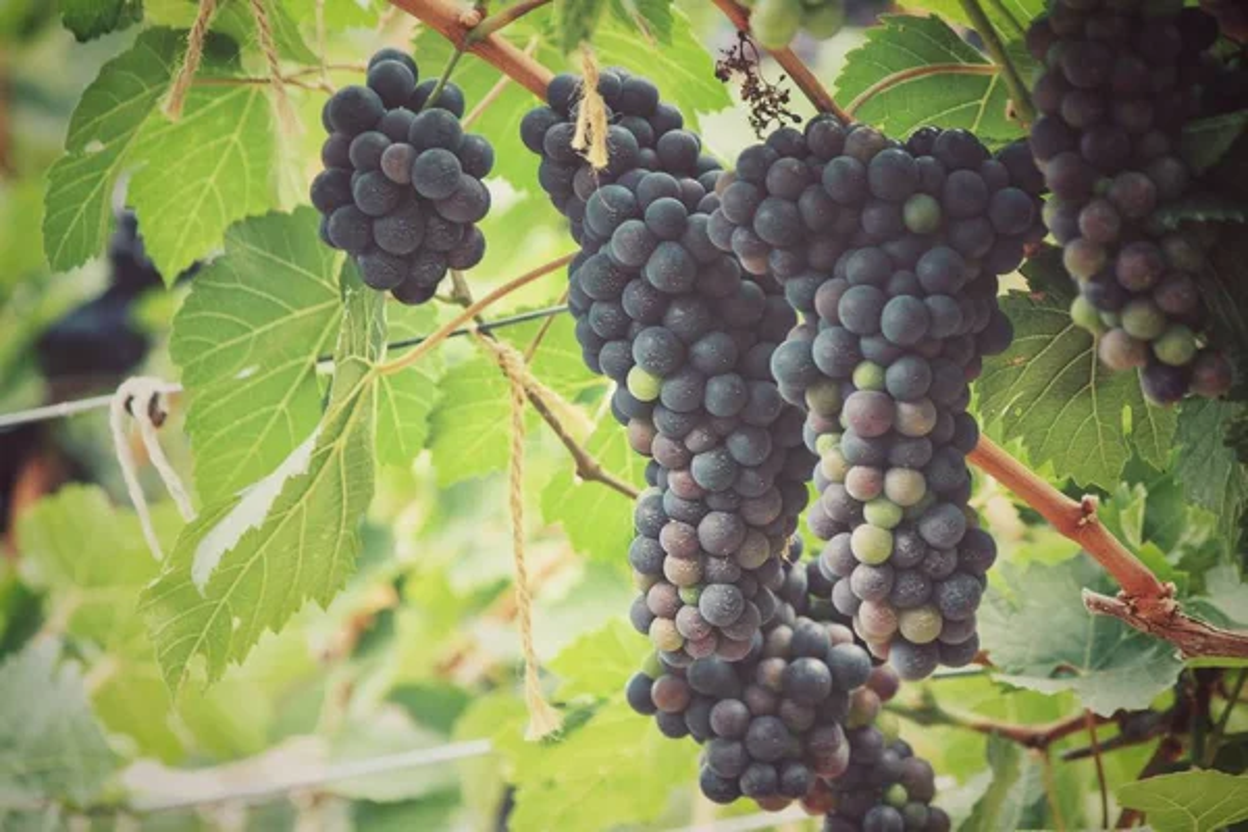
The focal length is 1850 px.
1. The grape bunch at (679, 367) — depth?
Its depth is about 0.568 m.
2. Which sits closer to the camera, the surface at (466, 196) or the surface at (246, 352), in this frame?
The surface at (466, 196) is closer to the camera.
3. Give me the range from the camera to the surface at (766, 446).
That's 0.566 m.
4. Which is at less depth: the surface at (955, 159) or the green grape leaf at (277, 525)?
The surface at (955, 159), by the look of it.
